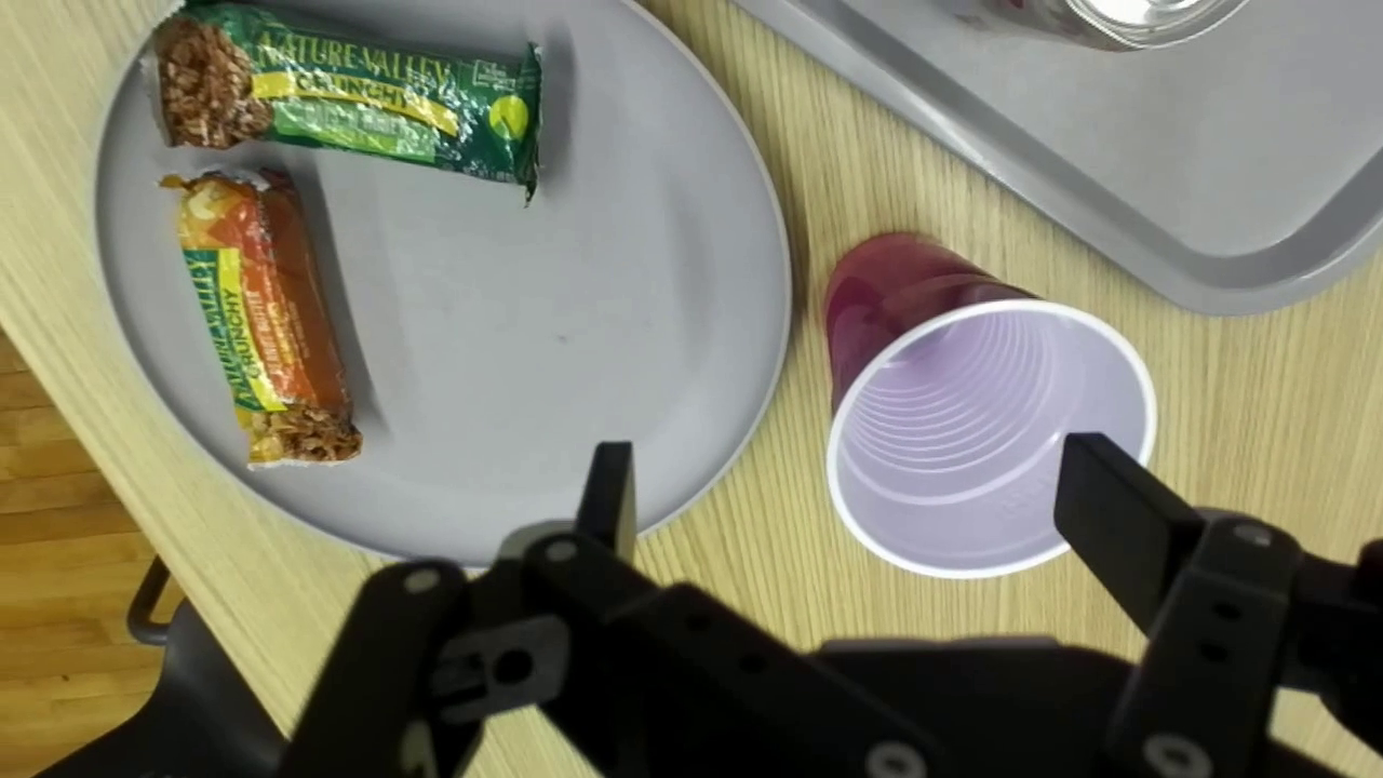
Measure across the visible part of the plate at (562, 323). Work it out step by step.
Real size ≈ 26.5 cm
Edges: (106, 283), (791, 283)
Apparent size = 791 - 106 = 685 px
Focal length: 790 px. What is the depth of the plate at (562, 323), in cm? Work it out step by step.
Distance = focal length × real size / apparent size = 790 × 26.5 / 685 = 30.6 cm
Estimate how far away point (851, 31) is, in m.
0.263
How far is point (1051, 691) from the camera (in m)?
0.091
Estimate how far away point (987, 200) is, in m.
0.308
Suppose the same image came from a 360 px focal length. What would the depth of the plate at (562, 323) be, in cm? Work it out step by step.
Distance = focal length × real size / apparent size = 360 × 26.5 / 685 = 13.9 cm
